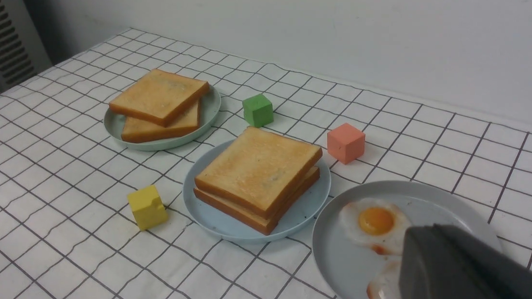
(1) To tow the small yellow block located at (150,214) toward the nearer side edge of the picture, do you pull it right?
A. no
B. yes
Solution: A
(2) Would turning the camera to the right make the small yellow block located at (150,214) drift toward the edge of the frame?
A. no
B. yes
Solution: B
